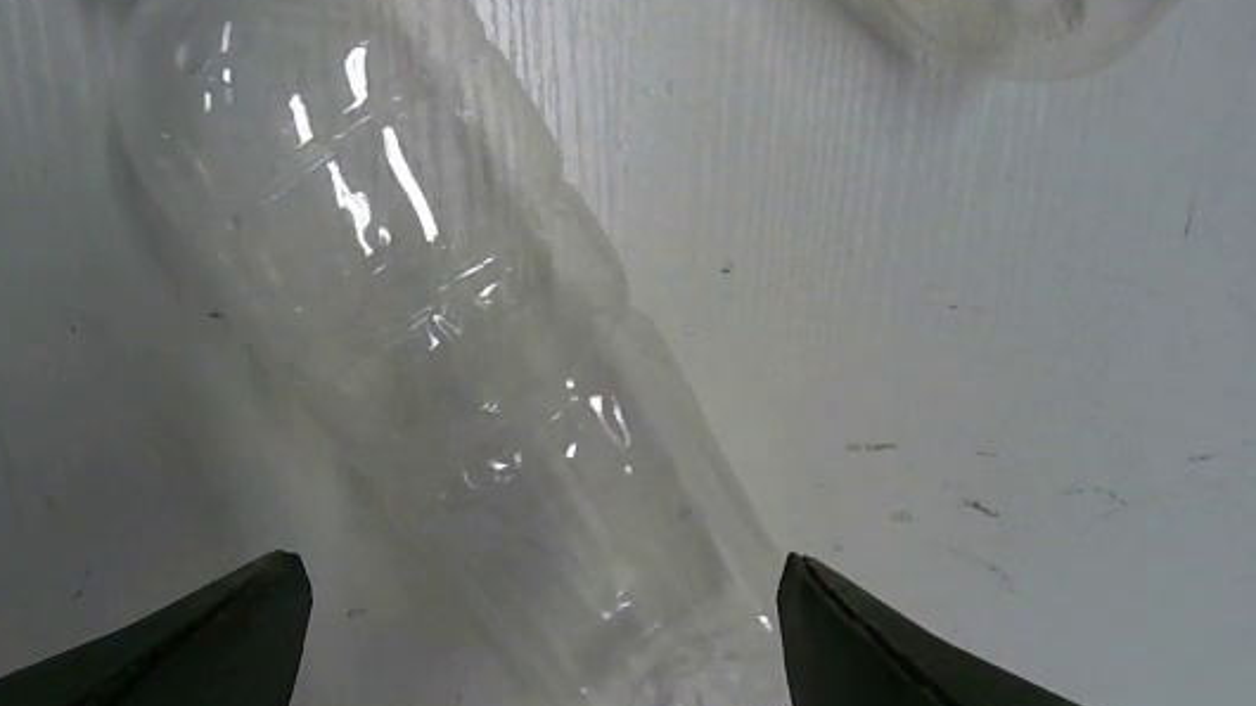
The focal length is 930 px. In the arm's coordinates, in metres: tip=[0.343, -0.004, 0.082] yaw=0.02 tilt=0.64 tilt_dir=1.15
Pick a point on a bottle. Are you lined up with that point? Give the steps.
Bottle: at (354, 162)
Where the gripper would land if it went straight down: (457, 449)
Error right in the image: about -0.019 m
Error up in the image: about 0.063 m
Image right, in the arm's axes = (cos(yaw), sin(yaw)) = (cos(0.02), sin(0.02)) = (1.000, 0.020)
Image up, in the arm's axes = (-sin(yaw), cos(yaw)) = (-0.020, 1.000)
Move = error right * image right + error up * image up = -0.019 * (1.000, 0.020) + 0.063 * (-0.020, 1.000) = (-0.020, 0.063) m
Goal = tip + move = (0.343, -0.004) + (-0.020, 0.063) = (0.323, 0.059) m
Distance to move = sqrt((-0.020)^2 + 0.063^2) = 0.066 m
Lined up (within 0.02 m)? 0.066 >= 0.02, so no
